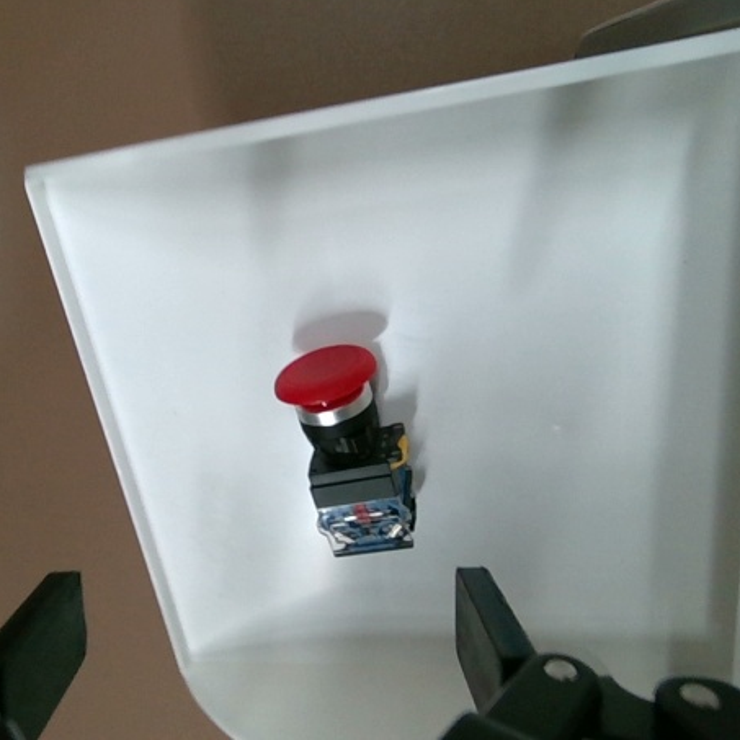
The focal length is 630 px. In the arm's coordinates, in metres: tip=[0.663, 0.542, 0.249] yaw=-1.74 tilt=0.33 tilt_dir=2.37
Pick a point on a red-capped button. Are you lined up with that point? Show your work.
Red-capped button: pixel (330, 376)
Spot straight below the gripper: (316, 440)
Offset right in the picture: about 0.004 m
Offset up in the picture: about 0.024 m
Picture right, in the arm's axes = (cos(yaw), sin(yaw)) = (cos(-1.74), sin(-1.74)) = (-0.168, -0.986)
Picture up, in the arm's axes = (-sin(yaw), cos(yaw)) = (0.986, -0.168)
Move = offset right * picture right + offset up * picture up = 0.004 * (-0.168, -0.986) + 0.024 * (0.986, -0.168) = (0.023, -0.008) m
Goal = tip + move = (0.663, 0.542) + (0.023, -0.008) = (0.686, 0.534) m
Distance to move = sqrt(0.023^2 + (-0.008)^2) = 0.024 m
Lined up (within 0.02 m)? 0.024 >= 0.02, so no
